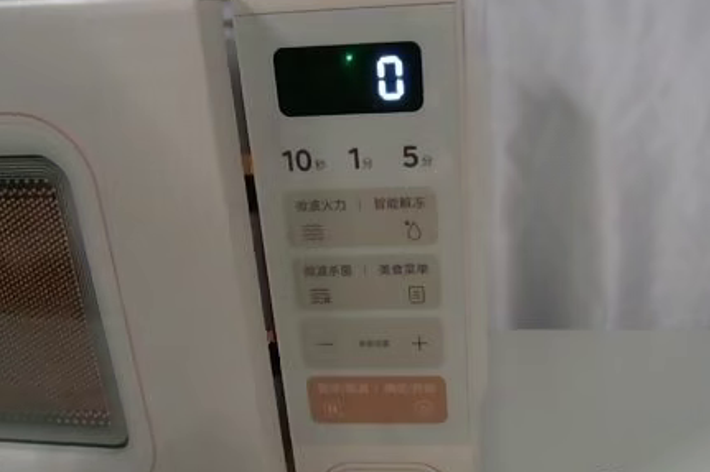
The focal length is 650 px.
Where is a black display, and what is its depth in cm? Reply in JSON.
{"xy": [374, 76], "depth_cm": 22.9}
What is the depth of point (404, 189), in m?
0.24
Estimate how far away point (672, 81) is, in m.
0.55
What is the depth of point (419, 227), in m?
0.25
